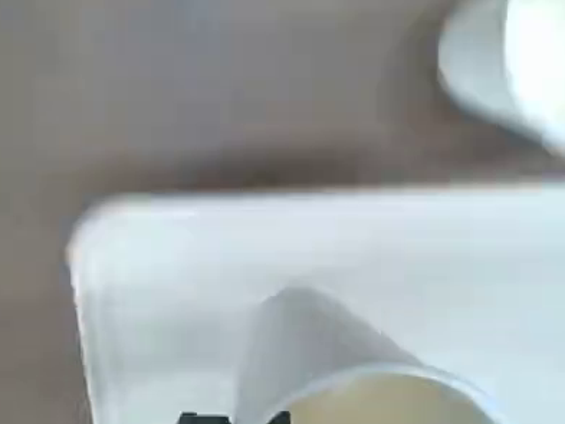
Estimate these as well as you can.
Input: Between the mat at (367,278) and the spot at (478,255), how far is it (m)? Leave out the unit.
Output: 0.060
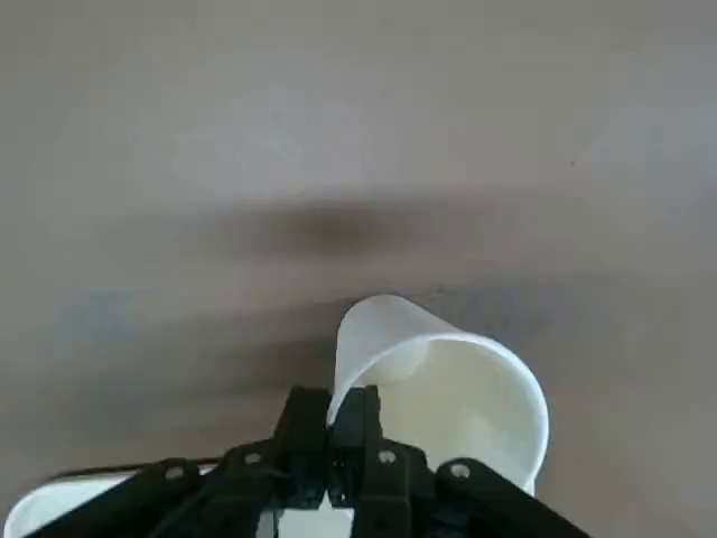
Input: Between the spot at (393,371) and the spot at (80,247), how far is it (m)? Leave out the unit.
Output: 0.181
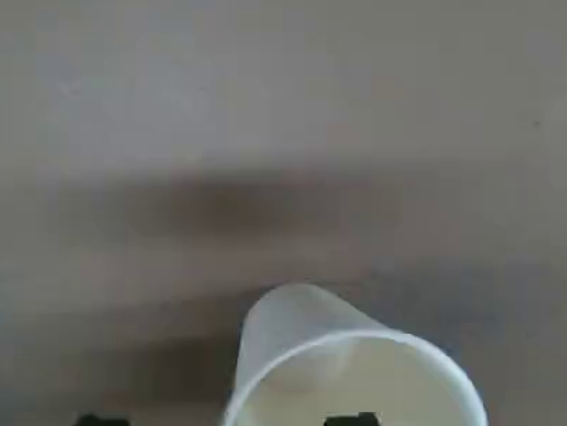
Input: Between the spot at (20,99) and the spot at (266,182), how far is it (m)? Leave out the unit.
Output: 0.110
